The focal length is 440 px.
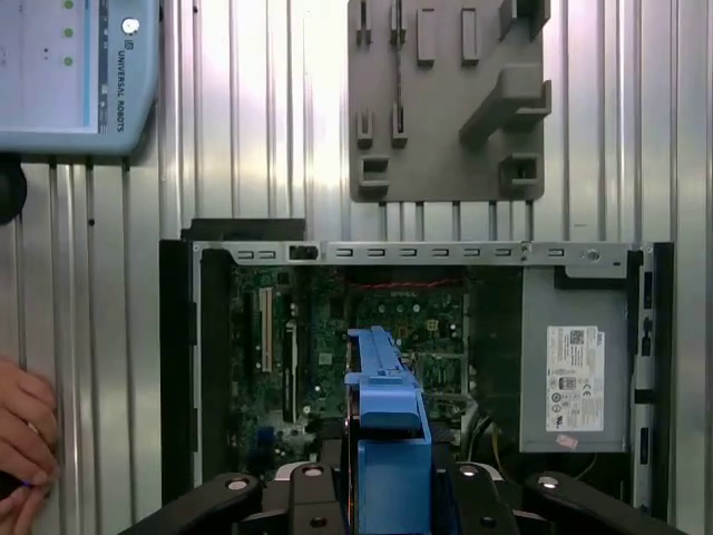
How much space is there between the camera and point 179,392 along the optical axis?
309mm

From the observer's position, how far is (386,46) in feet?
1.541

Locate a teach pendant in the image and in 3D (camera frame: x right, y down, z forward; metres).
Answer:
[68,68], at (-0.291, -0.208, 0.446)

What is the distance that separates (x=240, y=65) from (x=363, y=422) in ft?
1.516

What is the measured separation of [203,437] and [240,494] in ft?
0.796

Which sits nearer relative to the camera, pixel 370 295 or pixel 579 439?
pixel 579 439

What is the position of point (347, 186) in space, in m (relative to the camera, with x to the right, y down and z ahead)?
(-0.007, -0.093, 0.481)

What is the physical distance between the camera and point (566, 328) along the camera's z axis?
1.059 feet

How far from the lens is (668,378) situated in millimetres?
310

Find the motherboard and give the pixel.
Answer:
(389,323)

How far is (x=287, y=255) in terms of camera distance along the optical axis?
1.006 ft

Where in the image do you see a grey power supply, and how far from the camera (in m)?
(573, 357), 0.323 m

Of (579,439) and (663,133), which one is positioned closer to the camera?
(579,439)

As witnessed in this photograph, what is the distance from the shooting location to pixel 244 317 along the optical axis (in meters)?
0.462

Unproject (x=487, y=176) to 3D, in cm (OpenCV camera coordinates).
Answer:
(14.4, -10.3, 47.4)

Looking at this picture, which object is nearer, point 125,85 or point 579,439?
point 579,439

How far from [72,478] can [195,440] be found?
0.946 ft

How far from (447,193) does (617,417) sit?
263 mm

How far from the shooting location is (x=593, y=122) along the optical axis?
0.480 m

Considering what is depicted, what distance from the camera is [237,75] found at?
480 mm
